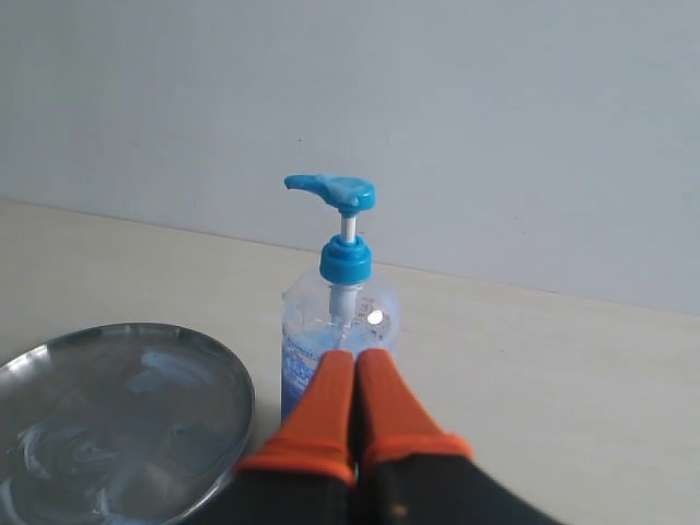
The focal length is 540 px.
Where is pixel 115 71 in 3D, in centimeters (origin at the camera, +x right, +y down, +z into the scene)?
(-30.0, -21.9, 70.2)

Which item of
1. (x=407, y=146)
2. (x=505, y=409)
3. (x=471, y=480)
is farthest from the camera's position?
(x=407, y=146)

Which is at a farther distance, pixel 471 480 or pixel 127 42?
pixel 127 42

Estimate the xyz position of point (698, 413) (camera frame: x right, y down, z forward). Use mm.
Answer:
(349, 172, 542)

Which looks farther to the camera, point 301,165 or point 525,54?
point 301,165

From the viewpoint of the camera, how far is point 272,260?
0.745 m

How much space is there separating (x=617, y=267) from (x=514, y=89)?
0.863ft

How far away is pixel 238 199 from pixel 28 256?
0.282 meters

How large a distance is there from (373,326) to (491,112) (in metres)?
0.355

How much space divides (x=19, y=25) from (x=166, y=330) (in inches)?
17.93

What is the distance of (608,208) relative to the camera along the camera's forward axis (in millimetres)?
642

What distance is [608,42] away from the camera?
555 millimetres

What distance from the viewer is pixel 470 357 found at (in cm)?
59.5

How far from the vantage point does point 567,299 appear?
2.306 feet

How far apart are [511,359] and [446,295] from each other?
0.127 m

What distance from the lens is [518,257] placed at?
700 millimetres

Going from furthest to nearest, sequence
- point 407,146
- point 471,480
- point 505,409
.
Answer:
point 407,146 → point 505,409 → point 471,480

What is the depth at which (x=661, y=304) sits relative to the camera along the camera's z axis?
689mm

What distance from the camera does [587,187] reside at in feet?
2.083

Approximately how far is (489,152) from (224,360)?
381 millimetres

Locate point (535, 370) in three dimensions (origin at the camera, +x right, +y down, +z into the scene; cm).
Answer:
(20.0, 13.8, 58.1)

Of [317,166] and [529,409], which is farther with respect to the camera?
[317,166]

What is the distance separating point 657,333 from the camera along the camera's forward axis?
65.4 cm
